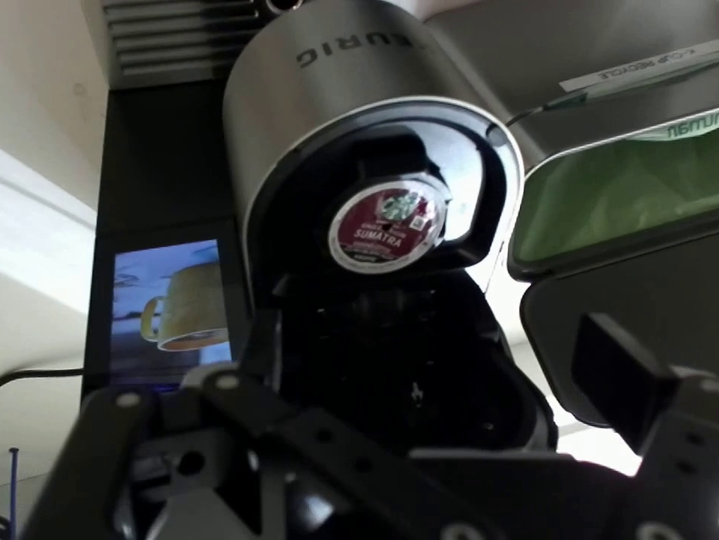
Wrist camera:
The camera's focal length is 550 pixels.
distant one of the bin @ 649,98, the surface at 361,183: bin @ 649,98
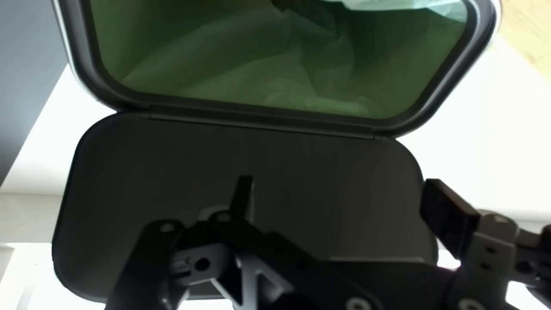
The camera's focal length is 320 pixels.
distant one of the pale crumpled liner @ 258,56, the surface at 229,136: pale crumpled liner @ 258,56
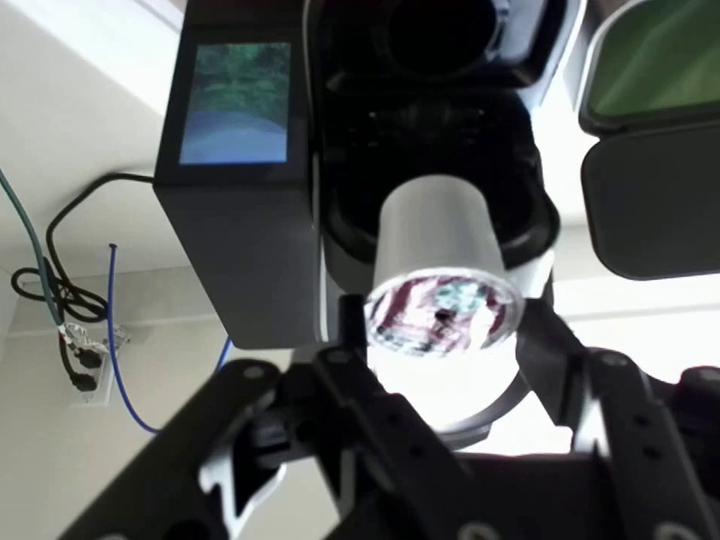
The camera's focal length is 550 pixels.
distant one of the pod @ 441,255, the surface at 319,231: surface at 319,231
